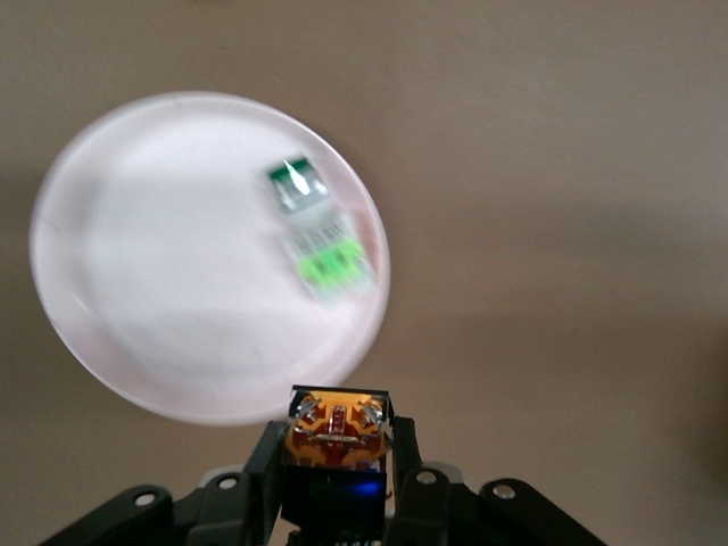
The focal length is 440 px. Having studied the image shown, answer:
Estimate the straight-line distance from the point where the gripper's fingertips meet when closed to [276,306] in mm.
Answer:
120

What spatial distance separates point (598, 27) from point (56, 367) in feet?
1.229

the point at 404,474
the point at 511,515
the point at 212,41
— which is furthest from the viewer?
the point at 212,41

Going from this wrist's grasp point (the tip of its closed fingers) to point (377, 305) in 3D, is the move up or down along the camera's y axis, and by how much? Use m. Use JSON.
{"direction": "up", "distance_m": 0.046}

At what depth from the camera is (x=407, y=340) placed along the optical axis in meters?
0.288

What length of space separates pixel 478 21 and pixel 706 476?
15.55 inches

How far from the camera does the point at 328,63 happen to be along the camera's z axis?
23.5 cm

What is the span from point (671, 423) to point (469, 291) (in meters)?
0.209

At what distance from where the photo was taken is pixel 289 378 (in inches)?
10.97

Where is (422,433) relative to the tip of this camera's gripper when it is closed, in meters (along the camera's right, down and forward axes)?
(0.049, 0.048, 0.146)

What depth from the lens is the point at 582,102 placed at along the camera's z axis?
10.24 inches

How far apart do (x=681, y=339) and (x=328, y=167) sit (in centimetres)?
28.4

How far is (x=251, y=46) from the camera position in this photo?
22.8 cm

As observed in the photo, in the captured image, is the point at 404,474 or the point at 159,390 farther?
the point at 159,390

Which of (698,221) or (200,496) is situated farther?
(698,221)

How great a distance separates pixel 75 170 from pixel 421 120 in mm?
184

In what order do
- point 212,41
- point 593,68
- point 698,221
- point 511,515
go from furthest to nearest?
point 698,221, point 593,68, point 212,41, point 511,515

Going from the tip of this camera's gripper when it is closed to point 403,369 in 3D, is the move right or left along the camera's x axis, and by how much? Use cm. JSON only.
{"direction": "right", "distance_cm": 3.4}

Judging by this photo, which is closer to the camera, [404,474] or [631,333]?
[404,474]

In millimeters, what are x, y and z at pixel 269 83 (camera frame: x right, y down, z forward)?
(-53, -104, 234)

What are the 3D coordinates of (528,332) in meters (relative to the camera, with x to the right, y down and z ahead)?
(0.109, 0.037, 0.299)

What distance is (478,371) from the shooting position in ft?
0.991

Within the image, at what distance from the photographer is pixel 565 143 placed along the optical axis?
0.266 metres

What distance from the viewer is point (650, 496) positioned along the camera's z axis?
360 mm

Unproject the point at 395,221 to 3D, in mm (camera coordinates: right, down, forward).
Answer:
(17, -34, 265)

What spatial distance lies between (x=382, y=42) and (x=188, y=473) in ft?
0.967

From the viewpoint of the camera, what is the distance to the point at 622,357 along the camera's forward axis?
316 millimetres
